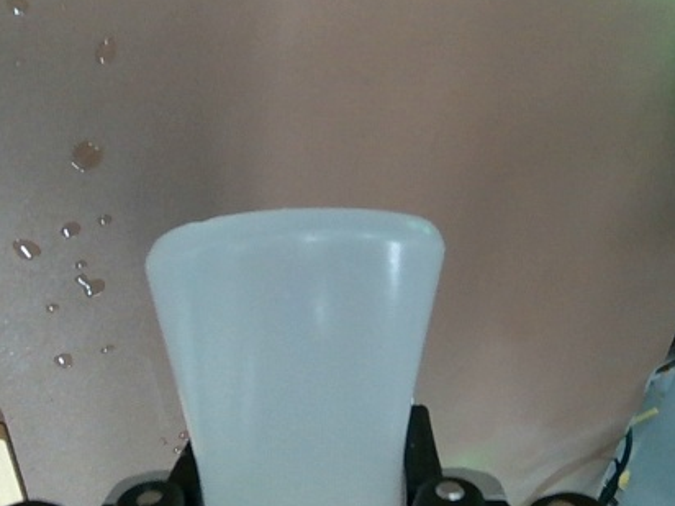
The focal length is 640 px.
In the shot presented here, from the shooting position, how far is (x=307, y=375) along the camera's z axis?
0.422ft

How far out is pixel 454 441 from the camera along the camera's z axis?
30.75 inches

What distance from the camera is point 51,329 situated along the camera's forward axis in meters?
0.436

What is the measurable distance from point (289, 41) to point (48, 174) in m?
0.166

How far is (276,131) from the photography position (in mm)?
429

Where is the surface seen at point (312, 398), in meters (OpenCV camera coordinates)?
(-0.005, 0.029, 0.129)

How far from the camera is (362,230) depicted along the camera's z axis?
128 millimetres

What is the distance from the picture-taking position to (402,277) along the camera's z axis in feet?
0.430

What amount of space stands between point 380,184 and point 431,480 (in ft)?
1.282

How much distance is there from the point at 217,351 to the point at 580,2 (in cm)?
47.9

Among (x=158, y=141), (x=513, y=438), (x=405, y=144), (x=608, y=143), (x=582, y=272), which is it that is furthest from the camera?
(x=513, y=438)

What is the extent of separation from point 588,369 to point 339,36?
62.6 cm

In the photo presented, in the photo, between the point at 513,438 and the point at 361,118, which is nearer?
the point at 361,118

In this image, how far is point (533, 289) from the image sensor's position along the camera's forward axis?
682 mm

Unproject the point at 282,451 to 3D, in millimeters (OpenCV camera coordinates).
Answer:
(-11, 39, 130)

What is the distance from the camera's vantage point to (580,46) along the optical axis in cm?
51.8

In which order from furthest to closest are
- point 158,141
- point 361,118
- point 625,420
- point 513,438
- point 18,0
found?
point 625,420, point 513,438, point 361,118, point 158,141, point 18,0

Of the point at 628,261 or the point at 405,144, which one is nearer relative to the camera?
the point at 405,144

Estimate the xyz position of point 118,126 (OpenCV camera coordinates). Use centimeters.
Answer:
(-13.1, -7.6, 37.8)

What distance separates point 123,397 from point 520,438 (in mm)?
563

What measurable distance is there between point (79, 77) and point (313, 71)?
146 mm

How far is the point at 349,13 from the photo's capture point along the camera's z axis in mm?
405

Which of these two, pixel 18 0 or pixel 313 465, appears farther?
pixel 18 0
